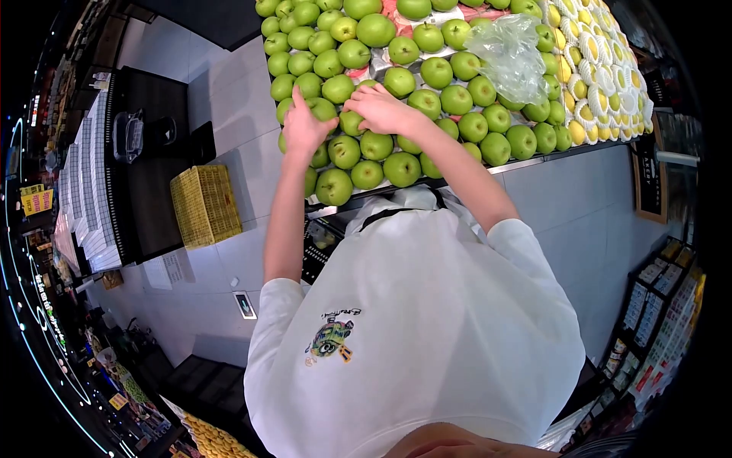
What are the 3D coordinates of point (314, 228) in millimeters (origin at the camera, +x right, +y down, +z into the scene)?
(-235, 76, 1373)

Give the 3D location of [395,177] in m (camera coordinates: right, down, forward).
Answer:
(0.090, -0.084, 0.505)

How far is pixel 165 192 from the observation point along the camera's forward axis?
4.261ft

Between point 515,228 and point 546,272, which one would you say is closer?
point 546,272

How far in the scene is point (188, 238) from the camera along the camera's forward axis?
4.744 ft

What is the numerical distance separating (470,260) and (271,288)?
0.32 meters

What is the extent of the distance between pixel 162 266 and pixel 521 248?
8.799ft

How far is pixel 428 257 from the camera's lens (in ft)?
1.09

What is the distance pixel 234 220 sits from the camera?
1.67 m

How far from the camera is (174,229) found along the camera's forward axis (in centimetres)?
136.1

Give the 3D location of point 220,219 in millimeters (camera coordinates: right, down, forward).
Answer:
(-970, 31, 1497)

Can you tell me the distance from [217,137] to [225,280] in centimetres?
127.1

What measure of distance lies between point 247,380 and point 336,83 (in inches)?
23.04

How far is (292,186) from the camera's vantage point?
412mm

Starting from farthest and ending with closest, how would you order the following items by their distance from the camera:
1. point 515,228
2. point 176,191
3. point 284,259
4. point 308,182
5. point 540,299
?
1. point 176,191
2. point 308,182
3. point 284,259
4. point 515,228
5. point 540,299

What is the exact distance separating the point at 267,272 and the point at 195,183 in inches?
54.62

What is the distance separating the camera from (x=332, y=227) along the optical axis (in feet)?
4.18

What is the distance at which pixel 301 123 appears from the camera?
0.41 meters

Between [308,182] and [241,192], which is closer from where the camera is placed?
[308,182]

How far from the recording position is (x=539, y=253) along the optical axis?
28.0 centimetres

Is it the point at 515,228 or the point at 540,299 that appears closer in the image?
the point at 540,299

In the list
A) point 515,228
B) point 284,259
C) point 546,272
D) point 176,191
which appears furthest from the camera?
point 176,191

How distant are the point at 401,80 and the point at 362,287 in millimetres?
428
